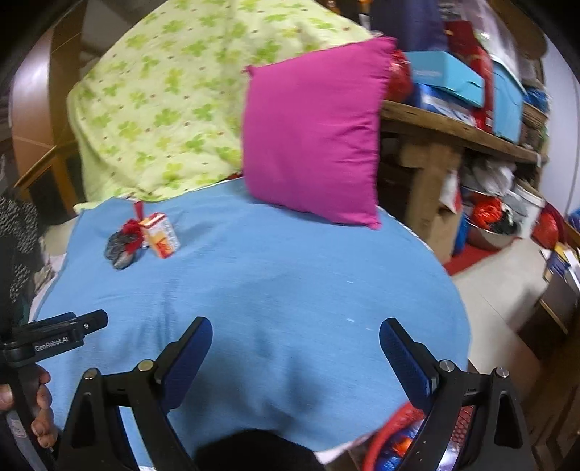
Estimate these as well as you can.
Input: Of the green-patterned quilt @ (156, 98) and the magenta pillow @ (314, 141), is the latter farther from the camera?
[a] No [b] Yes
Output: a
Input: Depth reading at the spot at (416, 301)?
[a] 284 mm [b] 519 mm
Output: a
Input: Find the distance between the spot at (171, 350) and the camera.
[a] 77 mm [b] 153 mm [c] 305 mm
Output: a
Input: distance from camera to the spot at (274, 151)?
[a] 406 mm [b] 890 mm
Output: a
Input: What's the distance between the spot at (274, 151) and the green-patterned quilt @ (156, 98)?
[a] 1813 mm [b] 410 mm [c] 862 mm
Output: c
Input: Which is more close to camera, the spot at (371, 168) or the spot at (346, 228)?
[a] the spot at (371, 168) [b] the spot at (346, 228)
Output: a
